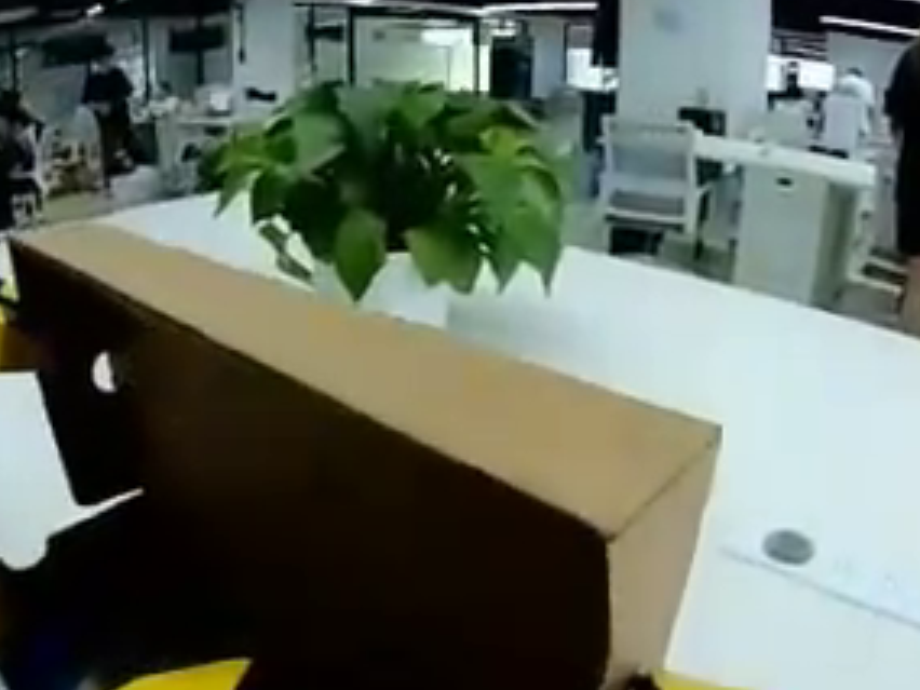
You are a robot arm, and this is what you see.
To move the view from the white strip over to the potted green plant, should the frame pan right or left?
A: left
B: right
A: left
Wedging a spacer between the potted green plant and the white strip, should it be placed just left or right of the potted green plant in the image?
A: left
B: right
B: right
